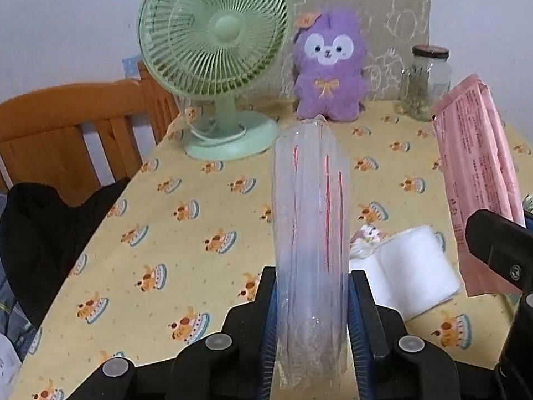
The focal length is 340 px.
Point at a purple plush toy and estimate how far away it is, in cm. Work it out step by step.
Position in the image: (329, 51)
Edge pixels: (295, 65), (362, 65)
Size in the image = 362 - 295 = 67 px
Actual size ≈ 12.7 cm
Distance = focal length * actual size / size in the image = 340 * 12.7 / 67 = 64.4 cm
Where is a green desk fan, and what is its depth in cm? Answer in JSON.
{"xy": [216, 15], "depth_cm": 37.7}
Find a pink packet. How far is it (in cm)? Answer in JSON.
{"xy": [474, 150], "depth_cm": 13.0}
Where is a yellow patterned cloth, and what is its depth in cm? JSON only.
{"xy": [182, 248], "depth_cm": 36.6}
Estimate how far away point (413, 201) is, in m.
0.42
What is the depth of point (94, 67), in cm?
65.5
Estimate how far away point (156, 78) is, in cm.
40.0
